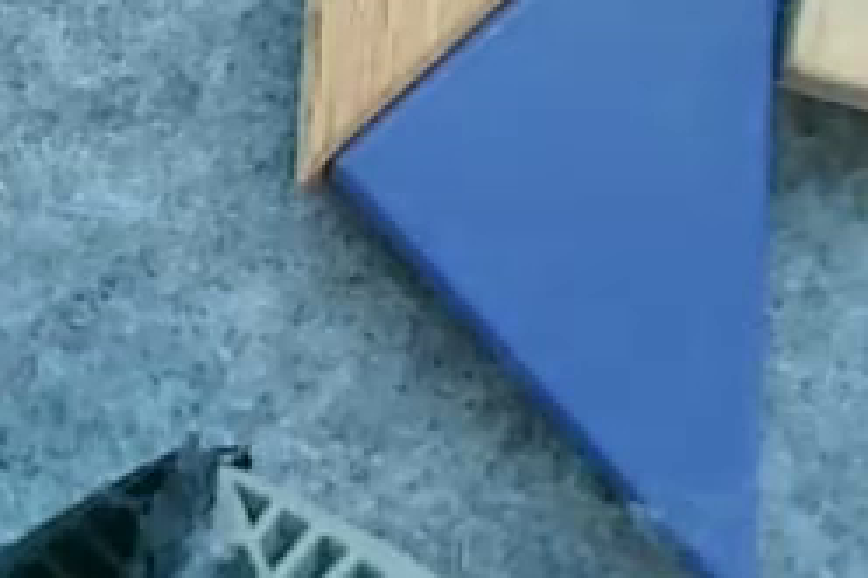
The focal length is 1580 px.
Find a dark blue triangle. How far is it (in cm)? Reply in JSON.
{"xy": [568, 176], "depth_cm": 12.4}
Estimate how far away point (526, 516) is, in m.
0.13
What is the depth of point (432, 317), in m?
0.13
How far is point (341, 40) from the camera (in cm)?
12.7
